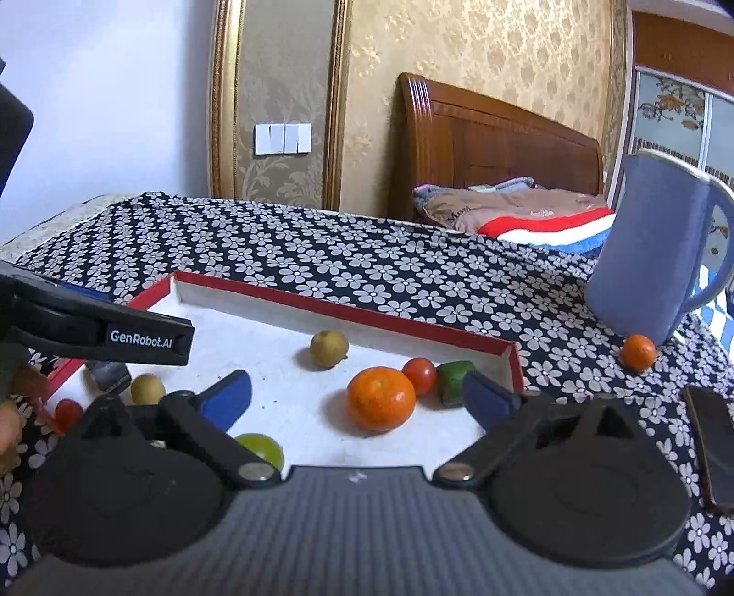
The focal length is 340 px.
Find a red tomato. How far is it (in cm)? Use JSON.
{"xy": [421, 373], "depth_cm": 23.0}
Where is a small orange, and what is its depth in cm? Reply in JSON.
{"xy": [638, 355], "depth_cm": 26.7}
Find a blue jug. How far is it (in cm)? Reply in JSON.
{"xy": [646, 272], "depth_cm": 30.3}
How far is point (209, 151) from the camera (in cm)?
83.9
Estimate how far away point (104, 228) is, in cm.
50.2
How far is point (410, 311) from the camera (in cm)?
34.7
